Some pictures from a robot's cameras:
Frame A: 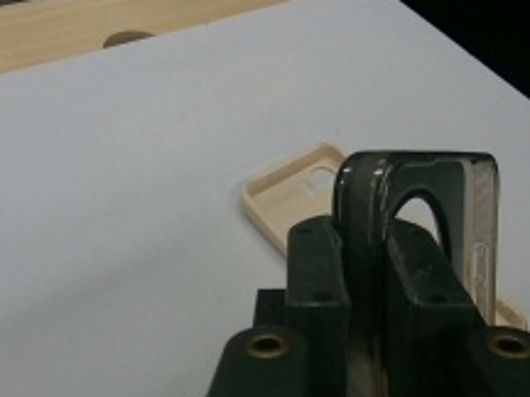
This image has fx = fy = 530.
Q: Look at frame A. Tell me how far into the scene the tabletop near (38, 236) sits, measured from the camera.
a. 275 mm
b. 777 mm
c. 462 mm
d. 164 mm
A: a.
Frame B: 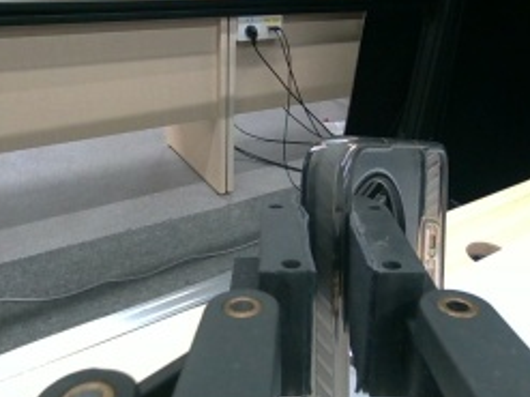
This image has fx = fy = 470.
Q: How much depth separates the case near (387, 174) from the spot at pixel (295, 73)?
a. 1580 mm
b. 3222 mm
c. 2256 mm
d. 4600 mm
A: a.
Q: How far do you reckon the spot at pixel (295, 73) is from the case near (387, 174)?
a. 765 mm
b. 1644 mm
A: b.
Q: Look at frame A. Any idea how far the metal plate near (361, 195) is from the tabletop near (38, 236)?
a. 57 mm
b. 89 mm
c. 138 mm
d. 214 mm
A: d.
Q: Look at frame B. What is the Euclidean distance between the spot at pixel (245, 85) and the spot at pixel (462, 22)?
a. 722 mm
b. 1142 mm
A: a.
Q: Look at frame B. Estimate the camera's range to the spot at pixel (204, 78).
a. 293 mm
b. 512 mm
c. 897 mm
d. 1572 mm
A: d.
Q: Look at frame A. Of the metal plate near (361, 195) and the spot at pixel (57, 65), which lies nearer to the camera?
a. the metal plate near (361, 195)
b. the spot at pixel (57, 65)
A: a.
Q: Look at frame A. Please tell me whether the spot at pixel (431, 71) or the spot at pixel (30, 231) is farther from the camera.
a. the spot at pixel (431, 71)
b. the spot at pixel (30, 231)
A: a.
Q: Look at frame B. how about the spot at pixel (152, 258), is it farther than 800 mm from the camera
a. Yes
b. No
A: a.
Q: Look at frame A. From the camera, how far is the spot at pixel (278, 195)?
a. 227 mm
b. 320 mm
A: b.
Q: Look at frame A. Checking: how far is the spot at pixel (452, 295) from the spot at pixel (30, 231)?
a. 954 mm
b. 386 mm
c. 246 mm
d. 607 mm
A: c.
